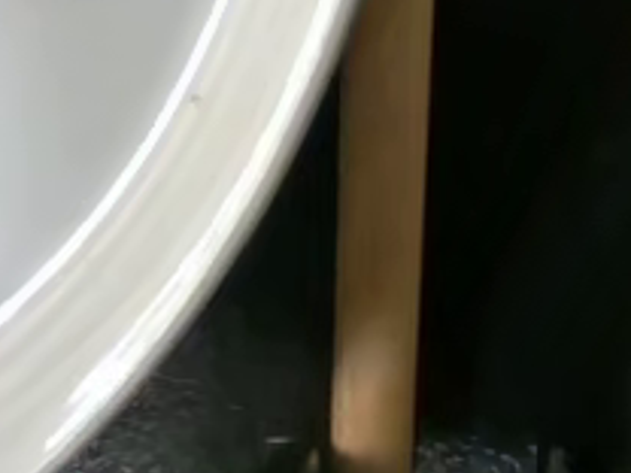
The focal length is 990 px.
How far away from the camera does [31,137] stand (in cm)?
9.5

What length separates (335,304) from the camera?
0.096 meters

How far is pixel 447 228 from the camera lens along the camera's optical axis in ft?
0.306

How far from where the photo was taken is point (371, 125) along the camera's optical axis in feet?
0.285

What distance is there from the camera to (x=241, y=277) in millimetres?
98

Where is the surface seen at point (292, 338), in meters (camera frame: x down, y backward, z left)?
(0.010, -0.098, 0.002)

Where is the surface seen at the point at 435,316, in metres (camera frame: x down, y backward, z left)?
(0.008, -0.095, -0.012)

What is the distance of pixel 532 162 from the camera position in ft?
0.302

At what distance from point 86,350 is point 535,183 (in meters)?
0.043

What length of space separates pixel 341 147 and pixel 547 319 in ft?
0.087

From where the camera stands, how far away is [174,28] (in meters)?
0.089

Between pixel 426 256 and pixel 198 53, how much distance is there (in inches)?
1.11

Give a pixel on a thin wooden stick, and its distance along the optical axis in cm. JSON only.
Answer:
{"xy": [377, 137], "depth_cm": 8.7}

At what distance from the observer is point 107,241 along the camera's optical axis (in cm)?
9.2
